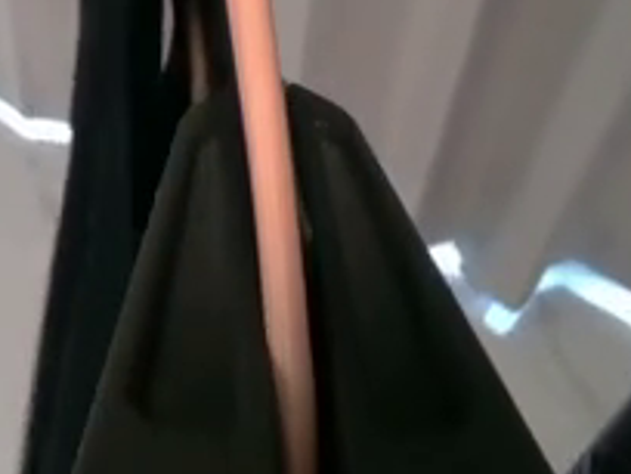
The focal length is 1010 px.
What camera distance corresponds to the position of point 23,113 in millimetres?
1490

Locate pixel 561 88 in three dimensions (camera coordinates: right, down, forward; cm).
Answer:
(26.4, -16.4, 113.4)

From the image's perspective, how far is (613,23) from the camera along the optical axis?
1.040 m

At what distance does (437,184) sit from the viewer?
4.328ft

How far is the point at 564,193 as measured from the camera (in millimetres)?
1227

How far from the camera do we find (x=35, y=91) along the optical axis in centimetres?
145.7

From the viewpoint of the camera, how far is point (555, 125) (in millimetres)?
1173

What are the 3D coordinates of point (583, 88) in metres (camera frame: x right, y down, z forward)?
(0.282, -0.161, 1.114)

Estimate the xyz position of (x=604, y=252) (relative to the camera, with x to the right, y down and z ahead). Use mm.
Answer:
(372, 17, 1388)

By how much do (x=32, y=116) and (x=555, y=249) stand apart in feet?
2.530

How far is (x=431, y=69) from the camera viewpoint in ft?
3.866

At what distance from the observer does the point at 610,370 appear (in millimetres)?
1397

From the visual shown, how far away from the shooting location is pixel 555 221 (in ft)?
4.148
